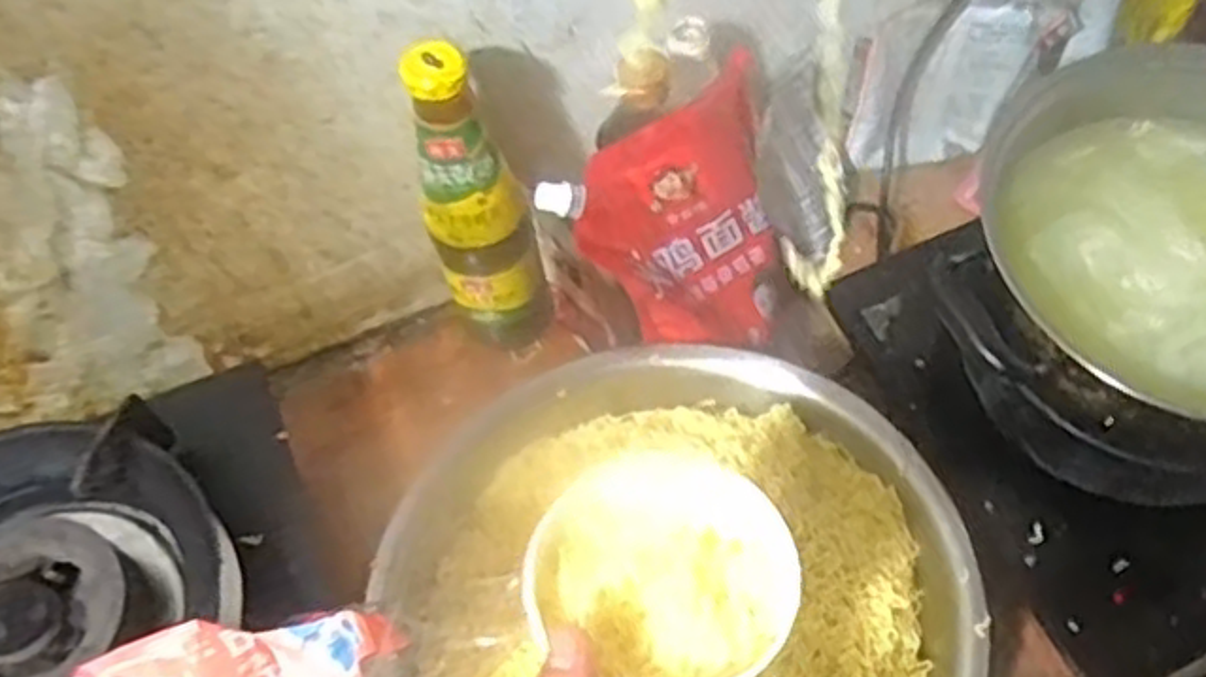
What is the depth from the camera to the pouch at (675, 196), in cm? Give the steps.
Edge pixels: (737, 46), (737, 345)
True size across the view ≈ 20.4 cm
Size in the image = 345 − 46 = 299 px
Focal length ≈ 1080 px
Distance = focal length × true size ÷ size in the image = 1080 × 20.4 ÷ 299 = 73.7 cm
